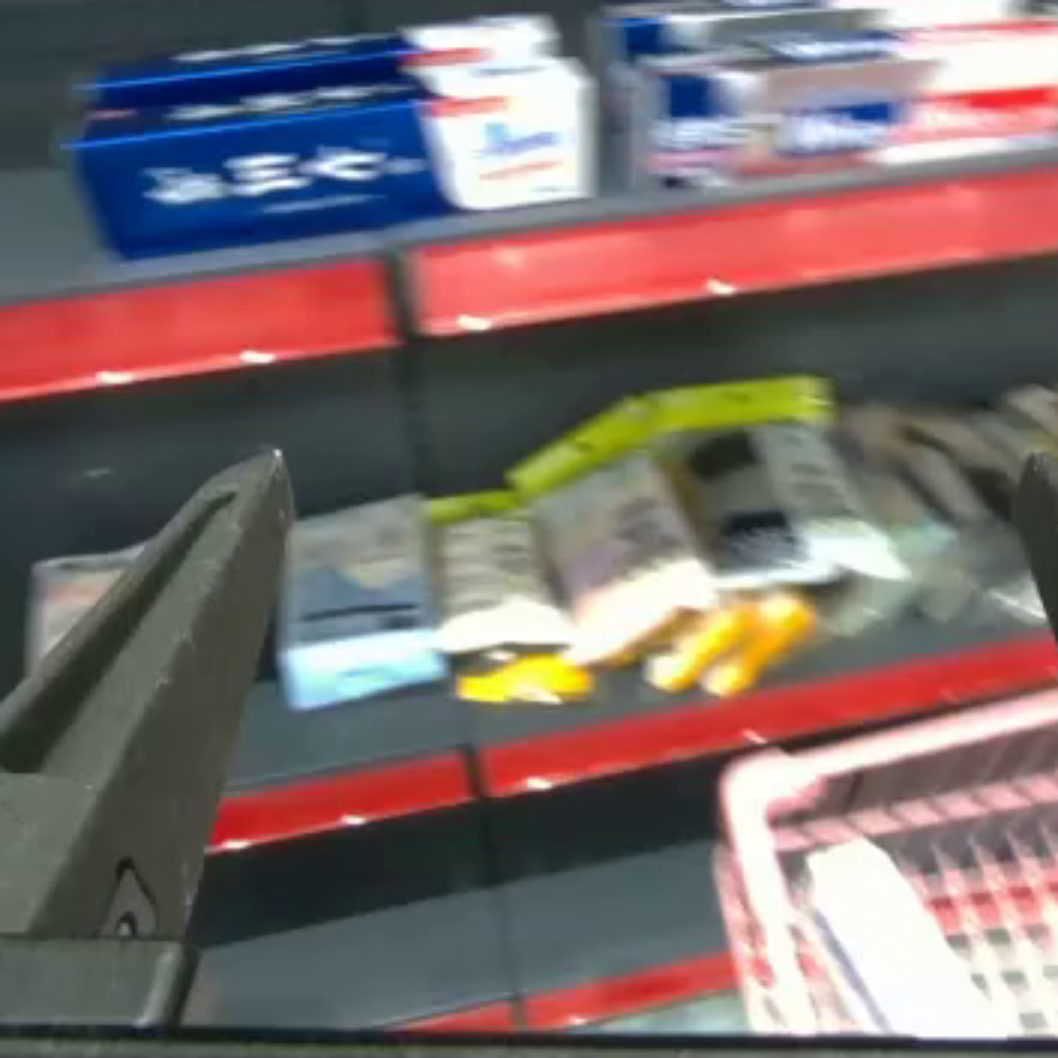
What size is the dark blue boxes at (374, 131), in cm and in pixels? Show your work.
Physical size ≈ 22.6 cm
Endpoints: (77, 165), (592, 107)
Size in the image = sqrt((592 - 77)^2 + (165 - 107)^2) = 518 px
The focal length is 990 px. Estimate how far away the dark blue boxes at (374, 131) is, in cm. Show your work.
Depth = focal length * physical size / size in the image = 990 * 22.6 / 518 = 43.2 cm
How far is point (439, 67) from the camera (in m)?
0.453
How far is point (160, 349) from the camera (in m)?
0.444
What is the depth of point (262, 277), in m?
0.440
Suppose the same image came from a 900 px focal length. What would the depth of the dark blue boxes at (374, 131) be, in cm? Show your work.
Depth = focal length * physical size / size in the image = 900 * 22.6 / 518 = 39.3 cm
